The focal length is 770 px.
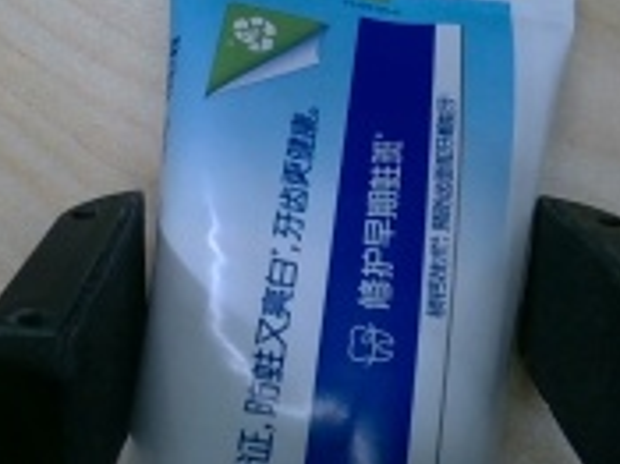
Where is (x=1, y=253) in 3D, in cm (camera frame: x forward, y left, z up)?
(10.8, 4.4, -0.3)

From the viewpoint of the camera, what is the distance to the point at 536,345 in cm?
9.1

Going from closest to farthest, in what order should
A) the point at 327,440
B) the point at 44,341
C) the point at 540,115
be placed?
the point at 44,341 < the point at 327,440 < the point at 540,115

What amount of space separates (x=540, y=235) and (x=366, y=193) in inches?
0.81

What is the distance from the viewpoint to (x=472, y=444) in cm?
9.0

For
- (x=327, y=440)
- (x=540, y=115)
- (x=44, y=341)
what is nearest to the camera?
(x=44, y=341)

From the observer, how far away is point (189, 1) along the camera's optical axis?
10.4cm

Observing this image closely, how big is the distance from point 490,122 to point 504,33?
0.015m

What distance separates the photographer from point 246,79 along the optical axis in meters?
0.099

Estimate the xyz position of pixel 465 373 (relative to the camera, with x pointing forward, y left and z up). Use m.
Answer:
(0.091, -0.018, -0.016)

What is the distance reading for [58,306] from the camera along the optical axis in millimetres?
67

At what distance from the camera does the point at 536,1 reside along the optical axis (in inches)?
4.42

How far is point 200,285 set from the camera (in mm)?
89

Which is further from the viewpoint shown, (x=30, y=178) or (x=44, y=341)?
(x=30, y=178)

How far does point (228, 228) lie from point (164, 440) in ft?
0.084

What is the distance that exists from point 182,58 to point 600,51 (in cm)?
6.4

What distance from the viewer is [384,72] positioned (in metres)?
0.102

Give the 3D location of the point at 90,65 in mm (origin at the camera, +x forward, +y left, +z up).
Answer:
(113, 33, 25)

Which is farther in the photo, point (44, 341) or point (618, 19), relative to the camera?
point (618, 19)

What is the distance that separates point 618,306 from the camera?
7.5 centimetres

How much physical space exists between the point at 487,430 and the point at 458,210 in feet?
0.085

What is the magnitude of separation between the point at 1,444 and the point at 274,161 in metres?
0.046
